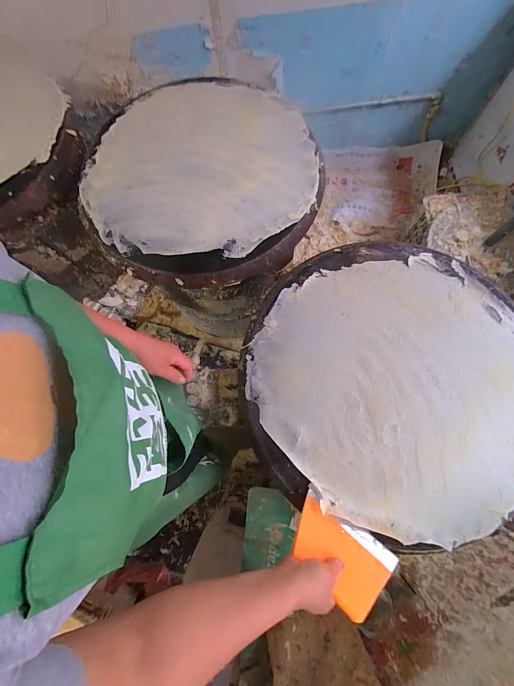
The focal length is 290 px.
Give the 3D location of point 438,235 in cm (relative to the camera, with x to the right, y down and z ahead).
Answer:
(73.6, -43.5, 115.7)

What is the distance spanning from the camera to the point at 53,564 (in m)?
0.176

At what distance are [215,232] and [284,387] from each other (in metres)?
0.407

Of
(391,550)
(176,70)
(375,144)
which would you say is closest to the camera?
(391,550)

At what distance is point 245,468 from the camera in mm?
1278

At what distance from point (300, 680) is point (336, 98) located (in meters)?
1.954

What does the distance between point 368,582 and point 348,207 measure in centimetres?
160.8

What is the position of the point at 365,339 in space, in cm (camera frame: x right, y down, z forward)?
(23.3, -0.8, 61.2)

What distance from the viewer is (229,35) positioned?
3.415 feet

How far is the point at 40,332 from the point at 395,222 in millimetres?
1727

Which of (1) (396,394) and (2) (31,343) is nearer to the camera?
(2) (31,343)

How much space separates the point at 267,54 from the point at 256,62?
0.046 meters

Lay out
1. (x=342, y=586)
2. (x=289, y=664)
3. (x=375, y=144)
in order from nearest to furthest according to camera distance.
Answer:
1. (x=342, y=586)
2. (x=289, y=664)
3. (x=375, y=144)

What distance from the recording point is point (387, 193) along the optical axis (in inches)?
60.88

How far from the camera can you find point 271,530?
0.760 meters

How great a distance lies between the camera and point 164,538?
1.223 metres

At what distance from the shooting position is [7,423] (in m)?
0.181

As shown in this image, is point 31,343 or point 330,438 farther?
point 330,438

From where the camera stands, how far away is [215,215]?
0.705 metres

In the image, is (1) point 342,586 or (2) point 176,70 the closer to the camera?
(1) point 342,586

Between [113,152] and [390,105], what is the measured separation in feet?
4.291

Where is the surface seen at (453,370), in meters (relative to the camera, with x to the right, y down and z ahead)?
(0.413, 0.057, 0.598)

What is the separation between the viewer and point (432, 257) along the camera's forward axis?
65.7cm
